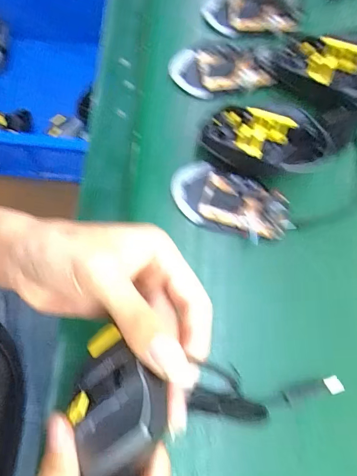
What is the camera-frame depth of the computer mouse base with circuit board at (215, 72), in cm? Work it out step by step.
Opposite edges: (171, 79), (272, 59)
Physical size across the line of sight ≈ 11.4 cm
Size in the image = √((272 - 171)² + (79 - 59)²) = 103 px
Focal length ≈ 350 px
Depth = focal length × physical size / size in the image = 350 × 11.4 / 103 = 38.7 cm
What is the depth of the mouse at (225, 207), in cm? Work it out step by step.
Opposite edges: (171, 180), (294, 228)
Physical size across the line of sight ≈ 12.5 cm
Size in the image = √((294 - 171)² + (228 - 180)²) = 132 px
Depth = focal length × physical size / size in the image = 350 × 12.5 / 132 = 33.1 cm
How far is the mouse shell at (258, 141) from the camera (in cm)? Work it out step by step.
Opposite edges: (200, 136), (332, 145)
Physical size across the line of sight ≈ 12.8 cm
Size in the image = √((332 - 200)² + (145 - 136)²) = 132 px
Depth = focal length × physical size / size in the image = 350 × 12.8 / 132 = 33.9 cm
